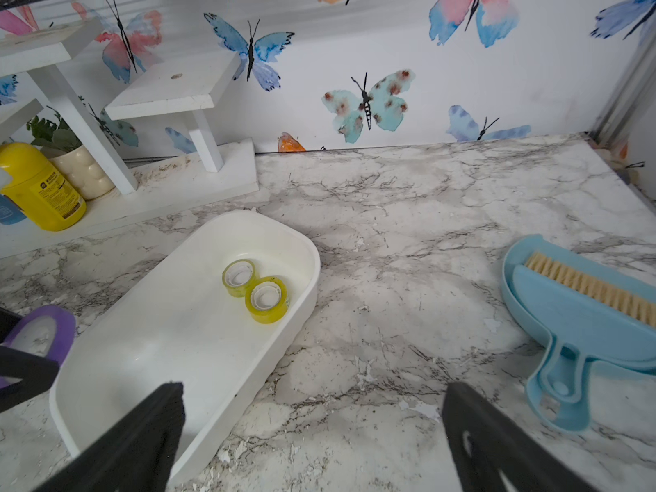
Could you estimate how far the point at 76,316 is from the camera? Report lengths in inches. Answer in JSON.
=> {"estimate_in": 12.8}
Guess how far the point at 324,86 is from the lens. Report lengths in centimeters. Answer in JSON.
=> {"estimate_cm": 46.0}
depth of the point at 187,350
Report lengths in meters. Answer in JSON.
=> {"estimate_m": 0.287}
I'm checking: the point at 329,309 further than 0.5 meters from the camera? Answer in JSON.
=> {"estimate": false}
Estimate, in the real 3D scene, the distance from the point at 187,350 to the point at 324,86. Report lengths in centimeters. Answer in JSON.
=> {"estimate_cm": 42.0}
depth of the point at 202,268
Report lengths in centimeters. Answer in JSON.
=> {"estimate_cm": 32.4}
